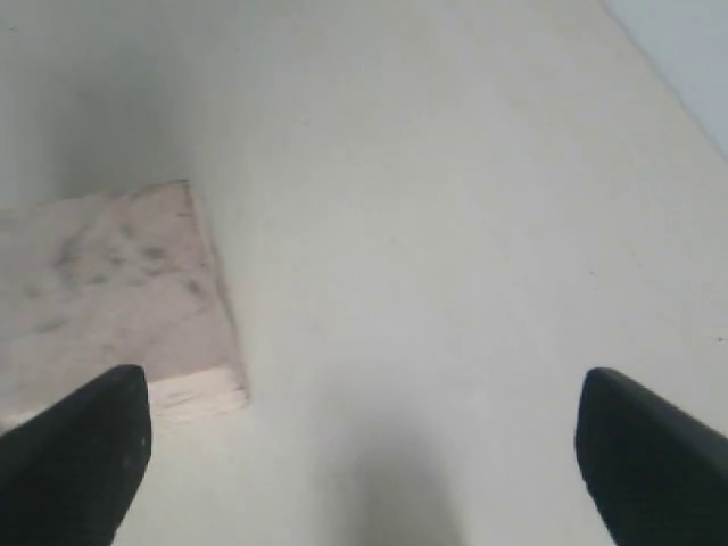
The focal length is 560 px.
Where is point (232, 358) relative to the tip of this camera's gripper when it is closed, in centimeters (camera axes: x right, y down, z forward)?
(-4.5, 0.5, 7.5)

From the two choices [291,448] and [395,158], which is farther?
[395,158]

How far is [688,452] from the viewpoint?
8.5cm

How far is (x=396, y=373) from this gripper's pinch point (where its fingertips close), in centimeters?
15.7

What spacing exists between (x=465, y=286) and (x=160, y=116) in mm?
195

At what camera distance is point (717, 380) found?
11.21 inches

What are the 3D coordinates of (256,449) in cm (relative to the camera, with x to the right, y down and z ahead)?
(-4.8, 9.0, 25.7)

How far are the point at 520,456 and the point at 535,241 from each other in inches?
4.38

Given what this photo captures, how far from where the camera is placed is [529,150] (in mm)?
327

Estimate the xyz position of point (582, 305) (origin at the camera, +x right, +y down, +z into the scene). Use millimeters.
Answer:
(115, 28, 294)

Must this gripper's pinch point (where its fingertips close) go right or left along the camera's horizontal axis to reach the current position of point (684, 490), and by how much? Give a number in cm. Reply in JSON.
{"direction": "right", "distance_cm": 4.9}

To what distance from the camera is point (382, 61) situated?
345 mm

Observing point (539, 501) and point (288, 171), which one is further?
point (288, 171)

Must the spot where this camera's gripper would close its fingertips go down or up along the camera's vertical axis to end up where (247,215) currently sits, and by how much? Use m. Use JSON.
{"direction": "up", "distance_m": 0.051}

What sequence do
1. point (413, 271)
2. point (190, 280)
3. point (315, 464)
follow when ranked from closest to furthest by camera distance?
point (190, 280), point (315, 464), point (413, 271)

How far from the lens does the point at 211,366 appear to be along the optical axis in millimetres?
191

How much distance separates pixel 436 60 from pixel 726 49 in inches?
6.24

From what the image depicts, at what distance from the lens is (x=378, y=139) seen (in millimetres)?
324

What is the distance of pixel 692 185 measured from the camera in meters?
0.325

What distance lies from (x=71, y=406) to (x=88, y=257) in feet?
0.384

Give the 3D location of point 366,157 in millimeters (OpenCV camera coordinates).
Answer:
(2, -54, 319)

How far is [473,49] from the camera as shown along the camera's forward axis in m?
0.354

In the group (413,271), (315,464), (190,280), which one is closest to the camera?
(190,280)

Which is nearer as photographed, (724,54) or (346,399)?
(346,399)

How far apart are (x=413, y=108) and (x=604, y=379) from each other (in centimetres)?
25.0

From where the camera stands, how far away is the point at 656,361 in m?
0.286

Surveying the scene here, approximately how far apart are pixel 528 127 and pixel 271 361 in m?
0.200
